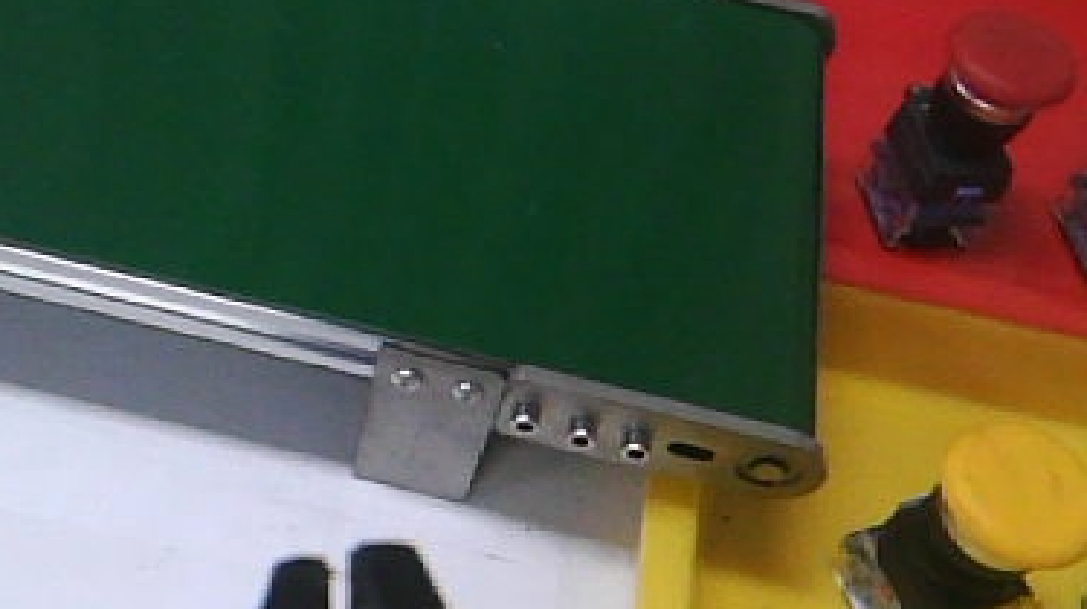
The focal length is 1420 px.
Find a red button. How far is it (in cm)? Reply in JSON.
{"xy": [1013, 59], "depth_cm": 42.0}
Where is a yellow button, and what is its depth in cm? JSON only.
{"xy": [1018, 494], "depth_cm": 33.7}
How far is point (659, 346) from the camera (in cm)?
36.1
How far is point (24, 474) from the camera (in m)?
0.400
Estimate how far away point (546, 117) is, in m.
0.402
